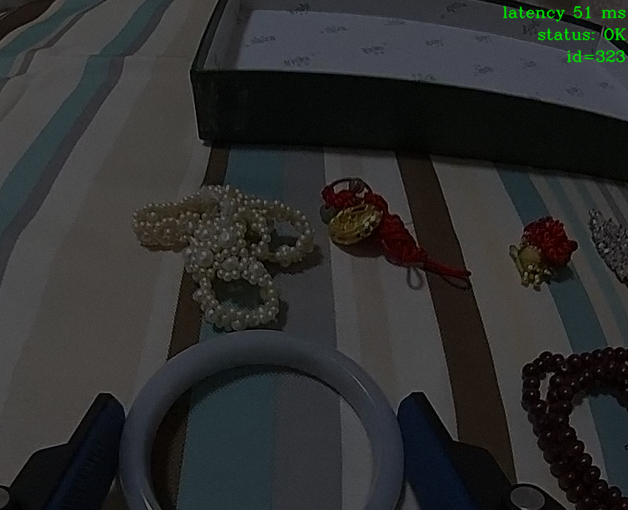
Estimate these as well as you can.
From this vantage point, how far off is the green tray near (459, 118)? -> 20.2 cm
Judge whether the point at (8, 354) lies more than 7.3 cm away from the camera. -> Yes
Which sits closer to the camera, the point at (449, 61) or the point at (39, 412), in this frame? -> The point at (39, 412)
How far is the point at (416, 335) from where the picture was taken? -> 14.6 cm
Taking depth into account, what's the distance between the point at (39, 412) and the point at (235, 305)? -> 6.7 cm
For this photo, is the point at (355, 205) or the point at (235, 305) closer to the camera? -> The point at (235, 305)
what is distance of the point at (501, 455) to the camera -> 12.0 cm
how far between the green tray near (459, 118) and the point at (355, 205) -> 7.0 cm
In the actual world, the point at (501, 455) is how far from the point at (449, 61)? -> 26.4 cm
